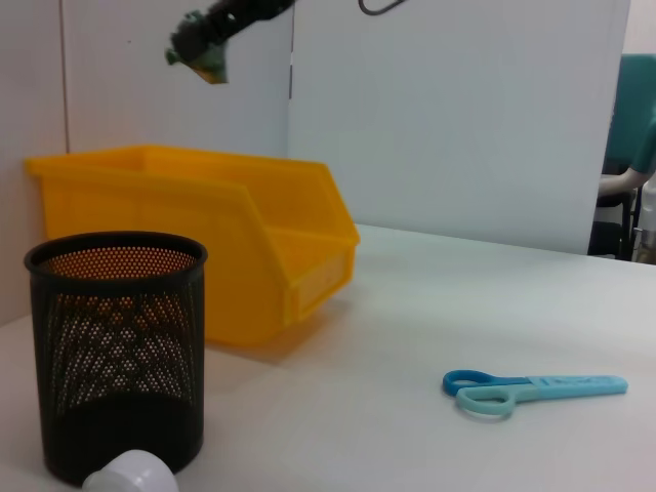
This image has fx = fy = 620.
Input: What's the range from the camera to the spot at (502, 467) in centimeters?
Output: 32.4
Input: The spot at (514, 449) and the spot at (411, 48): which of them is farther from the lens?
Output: spot at (411, 48)
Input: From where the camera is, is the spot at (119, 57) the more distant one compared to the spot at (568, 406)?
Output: yes
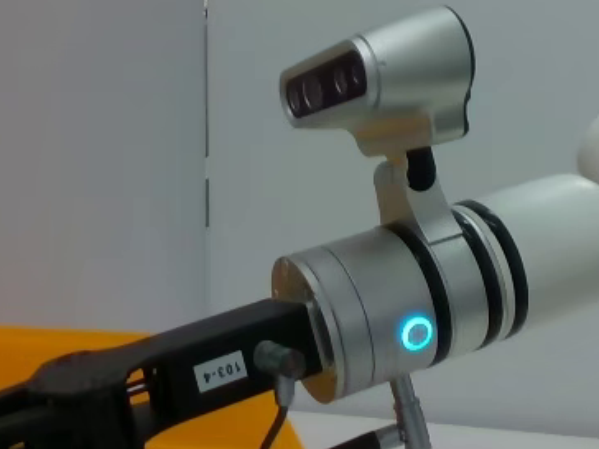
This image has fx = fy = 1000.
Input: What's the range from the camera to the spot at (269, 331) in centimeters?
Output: 37.9
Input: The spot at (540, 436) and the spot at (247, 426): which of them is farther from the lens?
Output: spot at (540, 436)
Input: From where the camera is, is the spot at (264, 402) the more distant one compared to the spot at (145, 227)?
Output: no
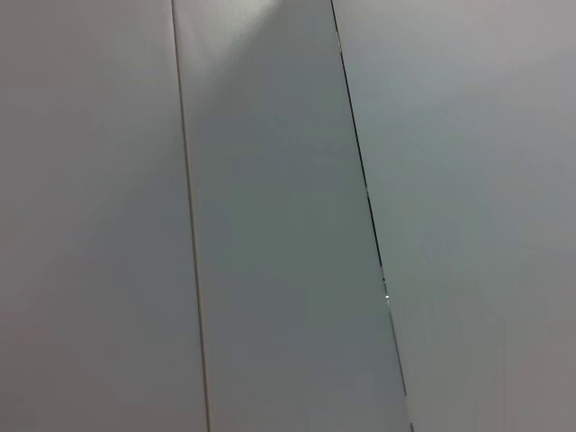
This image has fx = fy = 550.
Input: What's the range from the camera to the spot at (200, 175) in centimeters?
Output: 61.4
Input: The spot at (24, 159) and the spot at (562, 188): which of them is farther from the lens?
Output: spot at (562, 188)
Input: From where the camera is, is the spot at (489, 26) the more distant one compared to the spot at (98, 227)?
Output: yes
